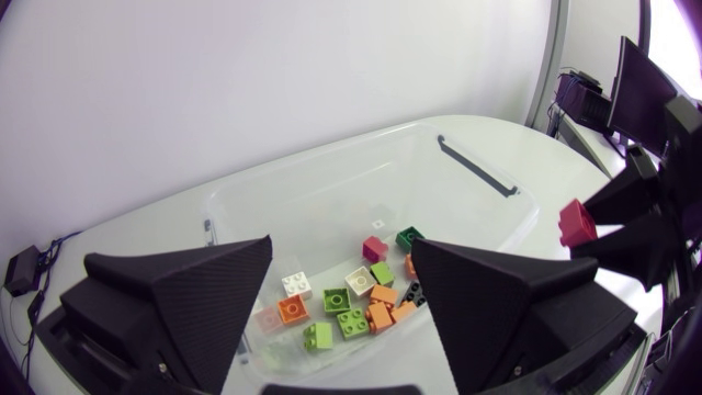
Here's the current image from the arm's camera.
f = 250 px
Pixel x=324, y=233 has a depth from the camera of 302 millimeters.
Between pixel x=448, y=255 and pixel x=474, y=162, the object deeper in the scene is pixel x=474, y=162.
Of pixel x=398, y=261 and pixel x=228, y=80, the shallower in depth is pixel x=398, y=261.
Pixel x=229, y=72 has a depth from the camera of 408 millimeters.
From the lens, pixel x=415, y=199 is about 351 millimeters away.
